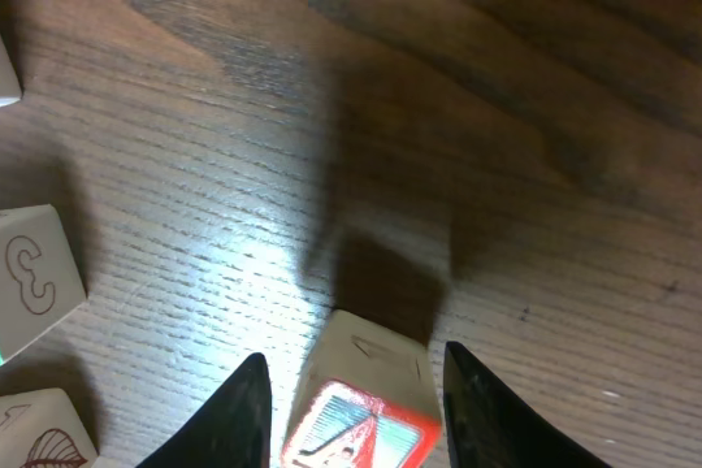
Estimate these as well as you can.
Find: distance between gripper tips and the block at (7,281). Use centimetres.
approx 8.0 centimetres
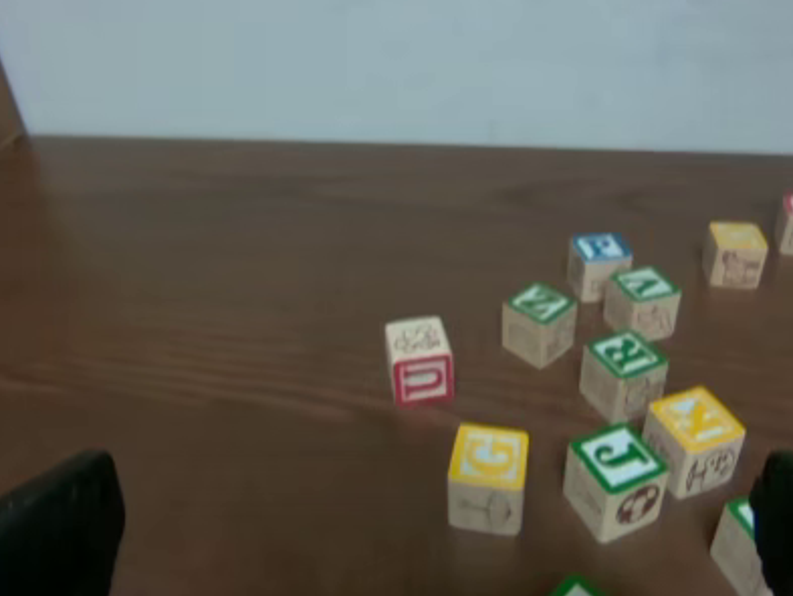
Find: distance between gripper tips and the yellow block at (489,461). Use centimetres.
approx 17.6 centimetres
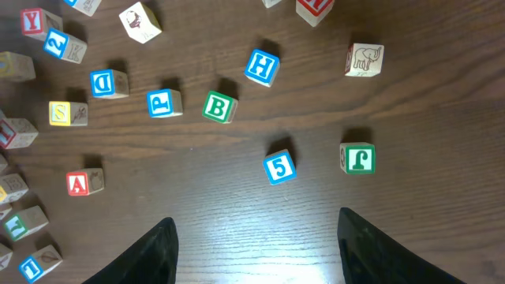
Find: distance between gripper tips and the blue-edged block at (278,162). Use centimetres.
approx 19.1 centimetres
